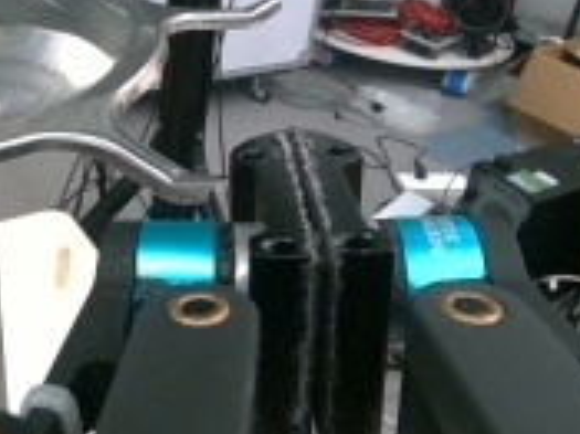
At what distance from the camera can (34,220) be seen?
738mm

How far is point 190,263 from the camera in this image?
89mm

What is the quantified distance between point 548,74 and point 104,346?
262.9 centimetres

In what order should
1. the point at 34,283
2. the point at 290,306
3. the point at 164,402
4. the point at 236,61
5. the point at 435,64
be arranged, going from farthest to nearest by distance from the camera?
the point at 435,64, the point at 236,61, the point at 34,283, the point at 290,306, the point at 164,402

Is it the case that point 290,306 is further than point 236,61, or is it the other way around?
point 236,61

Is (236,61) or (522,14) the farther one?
(522,14)

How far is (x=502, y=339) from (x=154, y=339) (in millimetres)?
32

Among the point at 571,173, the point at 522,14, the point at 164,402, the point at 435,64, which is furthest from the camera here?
the point at 522,14

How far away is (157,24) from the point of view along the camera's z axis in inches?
5.28

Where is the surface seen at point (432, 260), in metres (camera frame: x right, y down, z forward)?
(0.017, 0.005, 0.089)

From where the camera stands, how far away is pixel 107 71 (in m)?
0.12

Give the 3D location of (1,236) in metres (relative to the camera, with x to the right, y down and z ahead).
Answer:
(-0.292, 0.020, 0.706)

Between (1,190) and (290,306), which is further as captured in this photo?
(1,190)

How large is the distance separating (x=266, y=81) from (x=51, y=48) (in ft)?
8.50

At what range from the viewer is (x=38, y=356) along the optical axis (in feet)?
1.88

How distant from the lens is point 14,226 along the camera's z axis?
28.50 inches

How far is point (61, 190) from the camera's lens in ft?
6.21

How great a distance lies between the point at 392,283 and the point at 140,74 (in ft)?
0.19

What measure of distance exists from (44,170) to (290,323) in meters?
2.00

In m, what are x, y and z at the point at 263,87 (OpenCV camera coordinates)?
(-0.100, -0.466, 2.569)

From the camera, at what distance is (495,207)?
1.59 m

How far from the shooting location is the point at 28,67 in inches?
4.31

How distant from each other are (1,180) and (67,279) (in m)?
1.35
